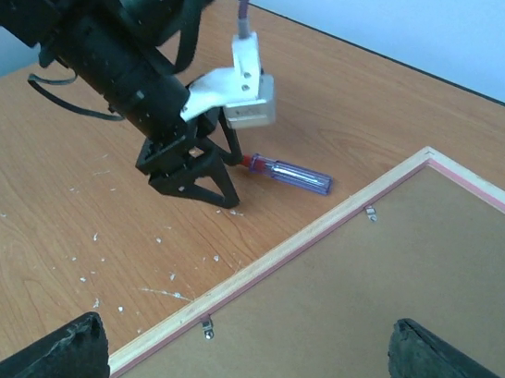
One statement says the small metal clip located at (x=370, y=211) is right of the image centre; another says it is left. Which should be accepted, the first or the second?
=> the first
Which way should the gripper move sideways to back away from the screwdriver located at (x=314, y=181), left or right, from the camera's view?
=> left
